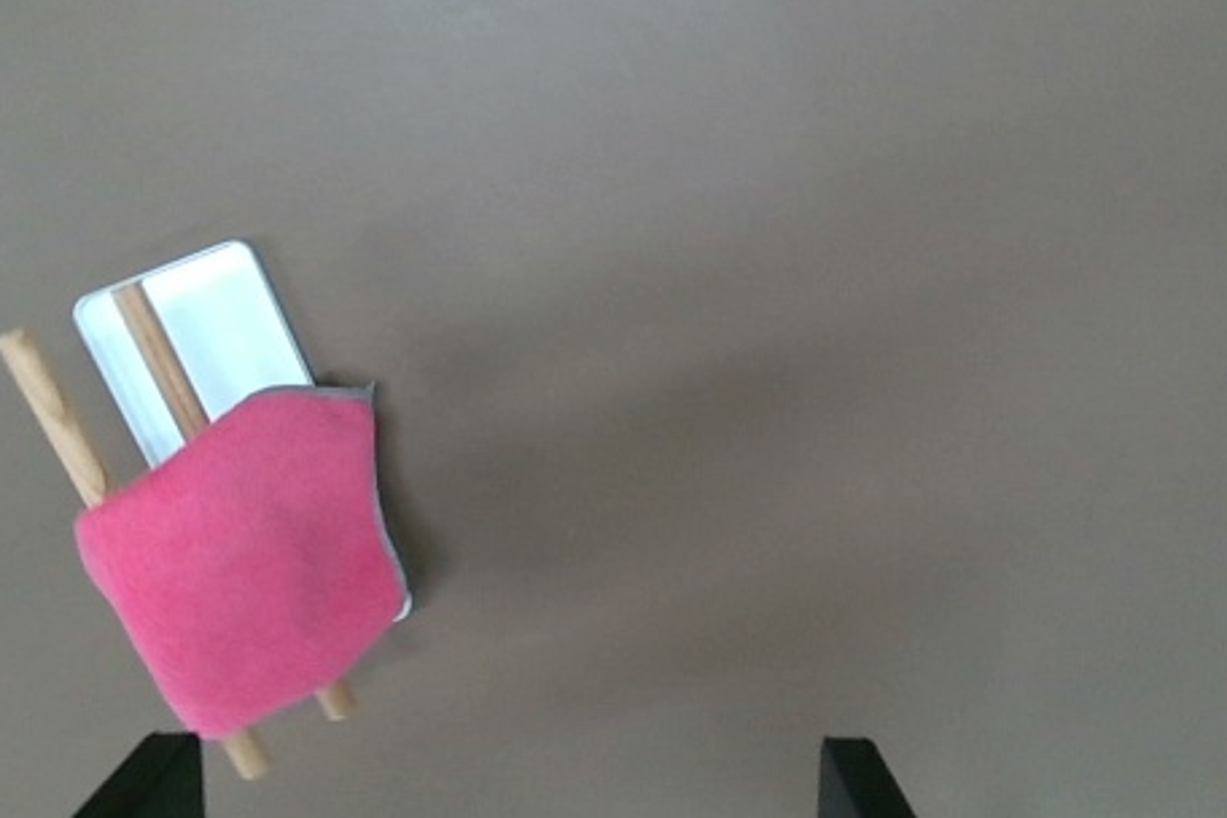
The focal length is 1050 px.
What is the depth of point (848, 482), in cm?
60.3
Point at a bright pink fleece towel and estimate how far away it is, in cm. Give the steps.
Pixel: (243, 563)
Opposite edges: (131, 637), (374, 488)
Size in pixels = sqrt((374 - 131)^2 + (637 - 488)^2) = 285 px
True size: about 13.3 cm
Depth = focal length * true size / size in pixels = 1050 * 13.3 / 285 = 49.0 cm
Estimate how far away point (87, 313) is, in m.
0.568
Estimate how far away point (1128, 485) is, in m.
0.605
